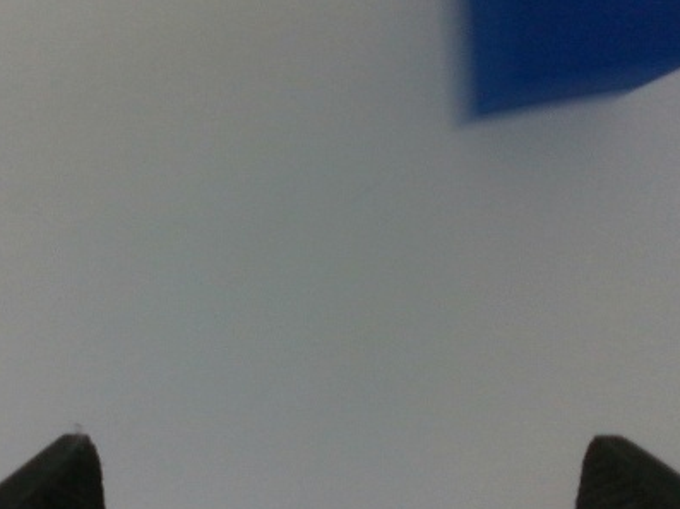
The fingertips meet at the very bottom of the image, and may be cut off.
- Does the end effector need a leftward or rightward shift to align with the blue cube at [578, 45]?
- right
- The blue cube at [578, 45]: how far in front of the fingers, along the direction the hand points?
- 9.6cm
